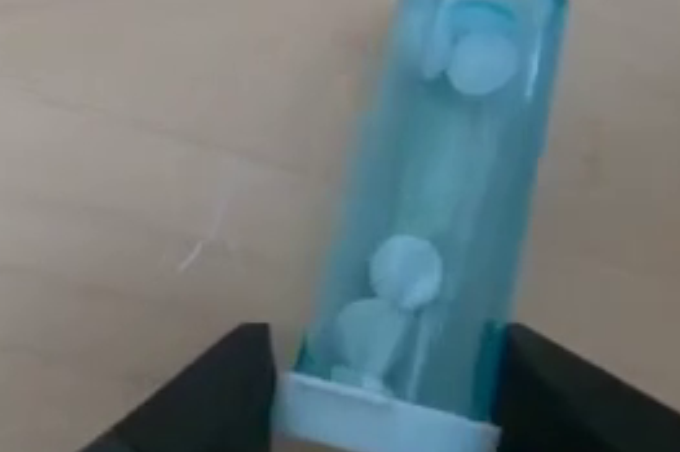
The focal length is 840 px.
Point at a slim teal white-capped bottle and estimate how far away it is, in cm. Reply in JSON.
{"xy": [389, 386], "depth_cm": 8.9}
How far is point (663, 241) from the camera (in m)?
0.118
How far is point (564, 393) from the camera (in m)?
0.082
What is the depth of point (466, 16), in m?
0.101
